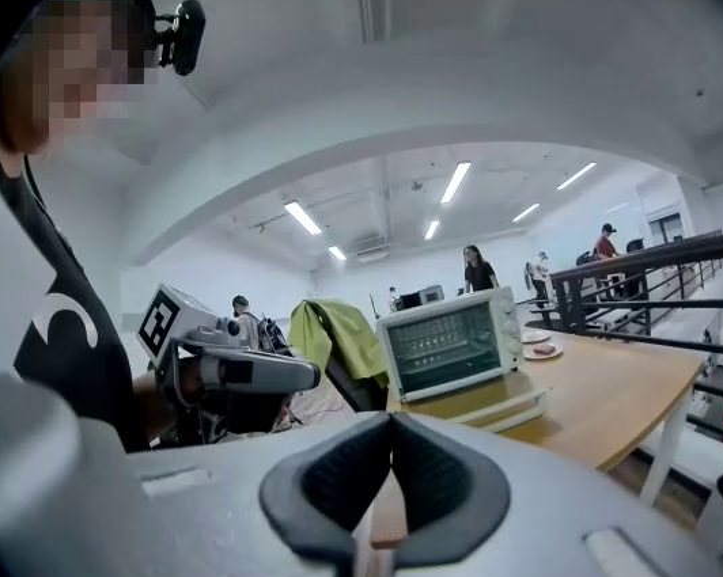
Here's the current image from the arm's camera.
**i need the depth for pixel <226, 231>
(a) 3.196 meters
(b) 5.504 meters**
(a)

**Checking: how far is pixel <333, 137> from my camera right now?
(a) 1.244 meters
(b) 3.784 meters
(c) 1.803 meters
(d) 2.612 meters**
(a)

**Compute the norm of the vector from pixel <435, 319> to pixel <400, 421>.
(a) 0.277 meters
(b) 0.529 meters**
(b)

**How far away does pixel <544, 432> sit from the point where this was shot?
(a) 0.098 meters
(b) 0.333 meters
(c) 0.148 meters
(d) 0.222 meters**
(d)

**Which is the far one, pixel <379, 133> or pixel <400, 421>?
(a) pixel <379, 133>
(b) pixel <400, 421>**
(a)

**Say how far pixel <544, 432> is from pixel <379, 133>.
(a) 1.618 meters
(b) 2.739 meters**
(a)

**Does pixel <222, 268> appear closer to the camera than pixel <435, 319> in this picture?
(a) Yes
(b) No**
(b)

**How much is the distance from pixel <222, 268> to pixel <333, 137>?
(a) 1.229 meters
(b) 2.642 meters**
(b)

